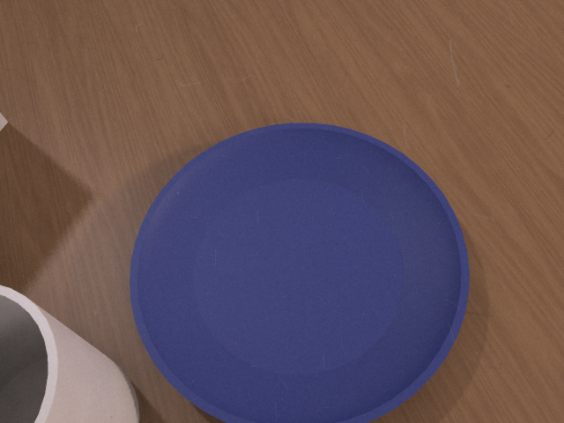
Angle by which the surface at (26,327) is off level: 90 degrees
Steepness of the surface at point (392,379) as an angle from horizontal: 31 degrees
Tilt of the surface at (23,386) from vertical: 90 degrees
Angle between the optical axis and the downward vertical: 29 degrees
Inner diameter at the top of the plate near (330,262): 14.7 cm
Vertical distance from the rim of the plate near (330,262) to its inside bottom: 1.3 cm
